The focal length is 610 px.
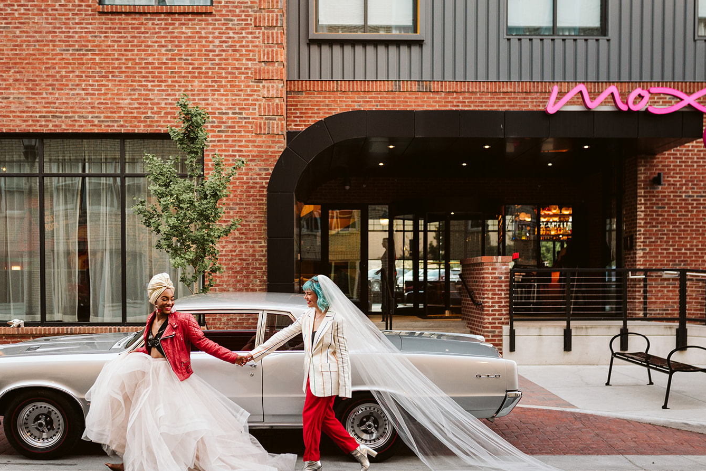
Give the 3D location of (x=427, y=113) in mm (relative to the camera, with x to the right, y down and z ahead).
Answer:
(1228, -2019, 10138)

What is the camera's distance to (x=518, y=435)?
22.1 ft

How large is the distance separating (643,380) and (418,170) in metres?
6.52

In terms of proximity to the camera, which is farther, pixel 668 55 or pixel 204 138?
pixel 668 55

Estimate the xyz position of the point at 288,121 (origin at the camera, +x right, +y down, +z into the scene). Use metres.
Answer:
(-1.23, -2.18, 11.64)

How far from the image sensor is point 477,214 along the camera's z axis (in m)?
14.4

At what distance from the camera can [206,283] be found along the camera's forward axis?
33.2 feet

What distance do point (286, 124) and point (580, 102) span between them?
576cm

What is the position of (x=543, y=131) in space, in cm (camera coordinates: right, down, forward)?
(319, -174, 1030)

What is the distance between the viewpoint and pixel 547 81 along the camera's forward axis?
39.4ft

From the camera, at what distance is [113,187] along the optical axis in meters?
10.7

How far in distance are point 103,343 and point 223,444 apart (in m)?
2.00

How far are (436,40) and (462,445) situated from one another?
8.45 m

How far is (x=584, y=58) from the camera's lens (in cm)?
1210

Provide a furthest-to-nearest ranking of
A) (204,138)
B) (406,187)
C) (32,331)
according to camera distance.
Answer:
(406,187) → (32,331) → (204,138)

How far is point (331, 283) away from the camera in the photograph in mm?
5568

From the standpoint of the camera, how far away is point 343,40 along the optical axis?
461 inches

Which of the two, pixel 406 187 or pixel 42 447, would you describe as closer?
pixel 42 447

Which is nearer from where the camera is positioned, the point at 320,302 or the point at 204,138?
the point at 320,302

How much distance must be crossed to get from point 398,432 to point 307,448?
94 centimetres

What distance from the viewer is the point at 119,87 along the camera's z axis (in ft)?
34.3

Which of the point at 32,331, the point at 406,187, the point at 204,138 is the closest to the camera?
the point at 204,138

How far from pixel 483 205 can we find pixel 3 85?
9.97 meters
